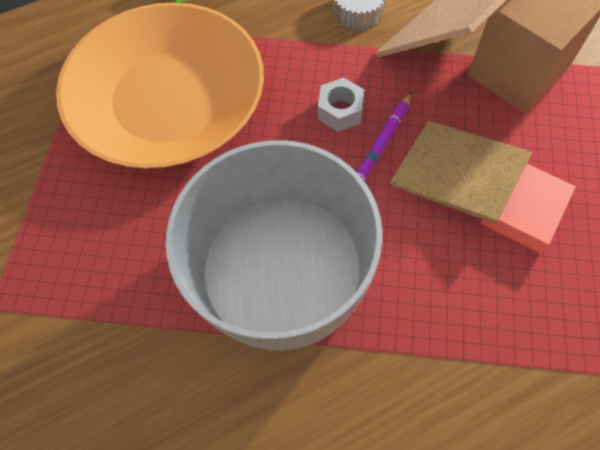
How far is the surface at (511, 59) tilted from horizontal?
90 deg.
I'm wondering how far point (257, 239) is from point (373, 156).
10.2 centimetres.
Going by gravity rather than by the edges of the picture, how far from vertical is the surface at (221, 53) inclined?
58 deg.
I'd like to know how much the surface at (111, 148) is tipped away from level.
35 deg.
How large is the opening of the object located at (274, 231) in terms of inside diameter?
11.4 centimetres.
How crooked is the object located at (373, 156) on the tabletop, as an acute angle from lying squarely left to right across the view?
60 deg.
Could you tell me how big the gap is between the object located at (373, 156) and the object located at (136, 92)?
8.4 centimetres.
